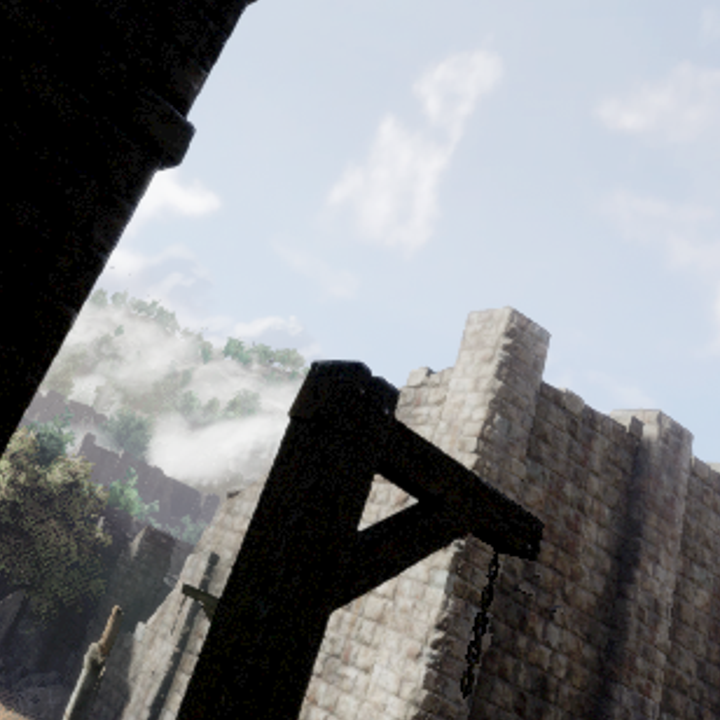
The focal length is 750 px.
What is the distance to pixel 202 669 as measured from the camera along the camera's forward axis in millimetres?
2851

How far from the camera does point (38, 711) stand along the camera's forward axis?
2374cm

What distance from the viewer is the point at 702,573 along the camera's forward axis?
20.4 m

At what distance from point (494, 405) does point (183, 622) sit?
37.6ft

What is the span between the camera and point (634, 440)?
1955cm

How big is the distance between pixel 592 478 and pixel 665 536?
7.03 ft

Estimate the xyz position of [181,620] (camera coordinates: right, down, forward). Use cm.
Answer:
(-525, 716, 2212)

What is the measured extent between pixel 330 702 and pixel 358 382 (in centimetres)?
1523

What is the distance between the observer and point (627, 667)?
18.0m

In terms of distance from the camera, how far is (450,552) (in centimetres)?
1558

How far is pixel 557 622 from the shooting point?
17503mm

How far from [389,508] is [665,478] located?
652 cm

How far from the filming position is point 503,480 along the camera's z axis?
16473 millimetres

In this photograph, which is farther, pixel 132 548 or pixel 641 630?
pixel 132 548

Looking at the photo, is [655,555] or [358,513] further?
[655,555]

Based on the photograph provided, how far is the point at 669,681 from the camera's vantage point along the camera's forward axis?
63.4 ft

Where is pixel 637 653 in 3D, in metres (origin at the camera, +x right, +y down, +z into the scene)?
(5.57, 5.90, 18.19)

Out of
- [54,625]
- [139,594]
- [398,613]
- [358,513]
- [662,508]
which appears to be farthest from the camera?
[54,625]

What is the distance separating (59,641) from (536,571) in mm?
20074

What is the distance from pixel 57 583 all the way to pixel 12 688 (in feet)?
11.7

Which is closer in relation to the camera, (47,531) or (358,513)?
(358,513)

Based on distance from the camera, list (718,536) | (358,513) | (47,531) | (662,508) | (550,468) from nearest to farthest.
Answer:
(358,513) → (550,468) → (662,508) → (718,536) → (47,531)

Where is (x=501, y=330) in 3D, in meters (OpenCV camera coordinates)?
(2.92, -0.80, 17.02)
